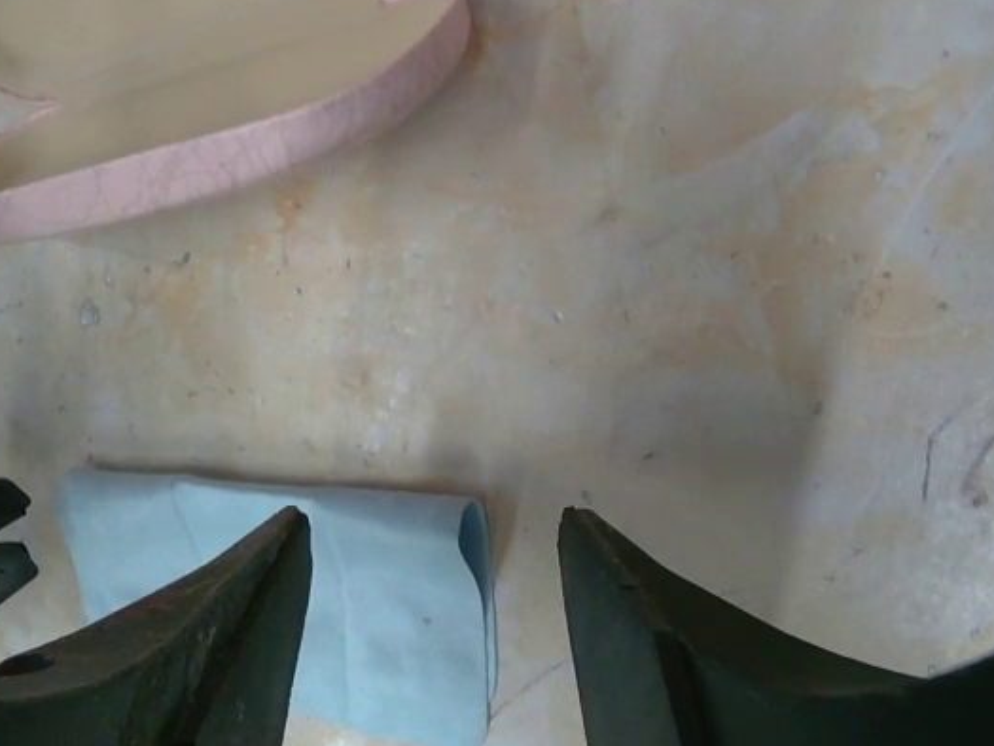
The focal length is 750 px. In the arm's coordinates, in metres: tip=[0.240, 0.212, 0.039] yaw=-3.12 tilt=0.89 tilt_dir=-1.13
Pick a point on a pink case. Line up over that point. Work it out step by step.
Pink case: at (182, 88)
Where the gripper would land: (497, 497)
Gap right in the picture ≈ -0.083 m
Gap up in the picture ≈ 0.102 m
Picture right, in the arm's axes = (cos(yaw), sin(yaw)) = (cos(-3.12), sin(-3.12)) = (-1.000, -0.022)
Picture up, in the arm's axes = (-sin(yaw), cos(yaw)) = (0.022, -1.000)
Move = gap right · picture right + gap up · picture up = -0.083 · (-1.000, -0.022) + 0.102 · (0.022, -1.000) = (0.085, -0.100) m
Target = tip + move = (0.240, 0.212) + (0.085, -0.100) = (0.325, 0.112) m
Length of the move = √(0.085² + (-0.100)²) = 0.131 m
Lined up to begin with (within 0.02 m)? 0.131 ≥ 0.02, so no
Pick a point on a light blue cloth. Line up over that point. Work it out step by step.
Light blue cloth: at (396, 659)
Where the gripper would land: (497, 497)
Gap right in the picture ≈ -0.028 m
Gap up in the picture ≈ -0.045 m
Picture right, in the arm's axes = (cos(yaw), sin(yaw)) = (cos(-3.12), sin(-3.12)) = (-1.000, -0.022)
Picture up, in the arm's axes = (-sin(yaw), cos(yaw)) = (0.022, -1.000)
Move = gap right · picture right + gap up · picture up = -0.028 · (-1.000, -0.022) + (-0.045) · (0.022, -1.000) = (0.027, 0.046) m
Target = tip + move = (0.240, 0.212) + (0.027, 0.046) = (0.267, 0.258) m
Length of the move = √(0.027² + 0.046²) = 0.053 m
Lined up to begin with (within 0.02 m)? 0.053 ≥ 0.02, so no
